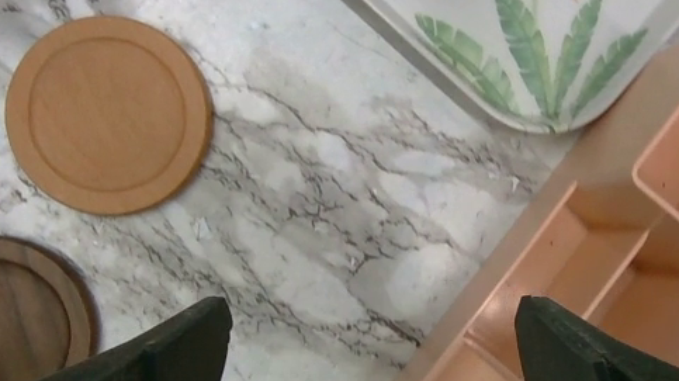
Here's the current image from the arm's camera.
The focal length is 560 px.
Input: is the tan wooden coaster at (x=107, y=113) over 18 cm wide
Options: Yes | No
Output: No
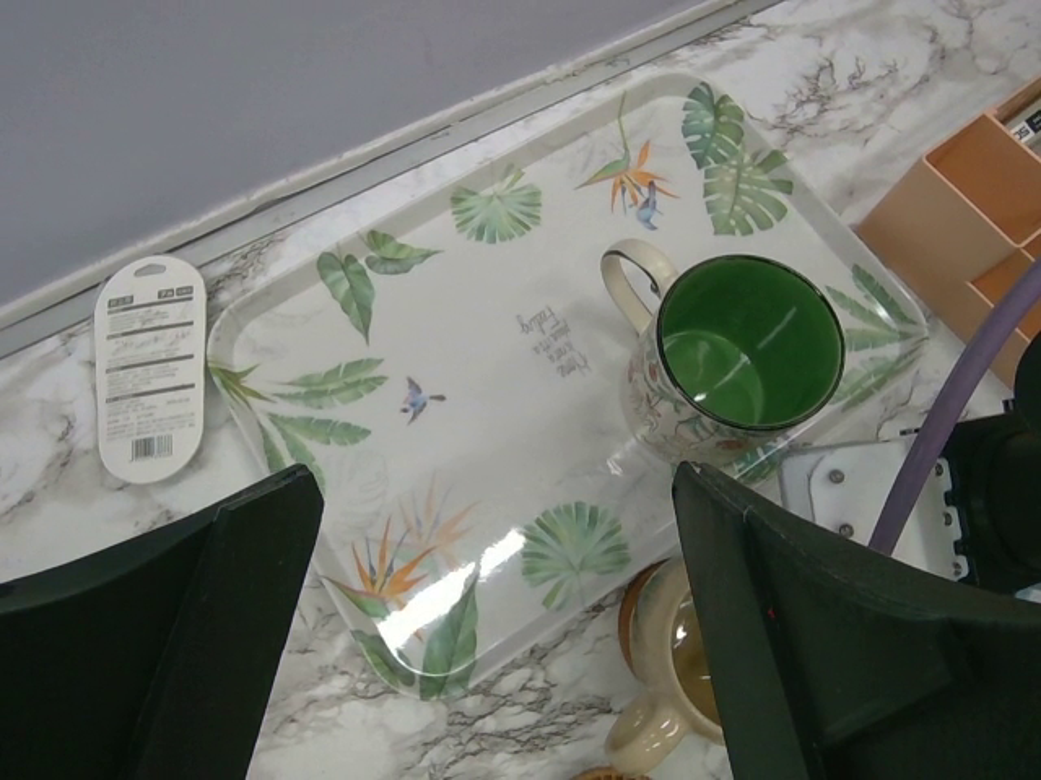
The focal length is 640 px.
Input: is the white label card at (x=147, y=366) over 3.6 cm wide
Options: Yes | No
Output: Yes
